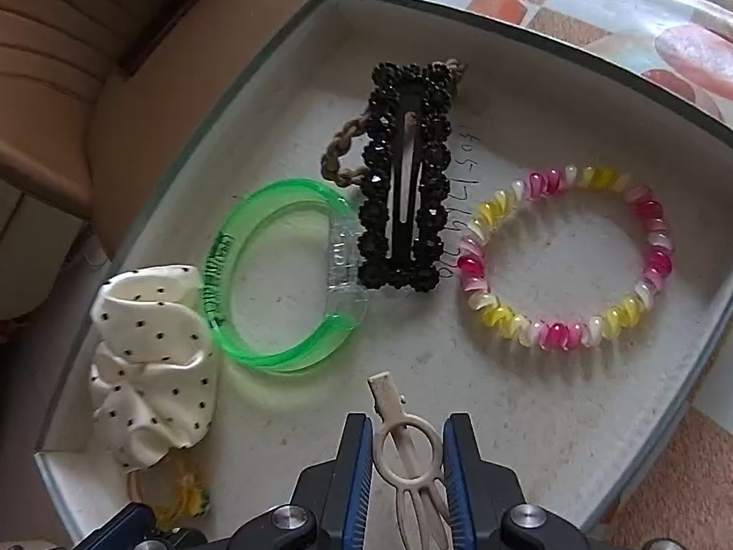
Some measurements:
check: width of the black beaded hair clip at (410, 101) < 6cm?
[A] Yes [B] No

A

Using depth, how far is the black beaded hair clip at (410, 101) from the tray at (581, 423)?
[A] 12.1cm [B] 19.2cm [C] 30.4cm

A

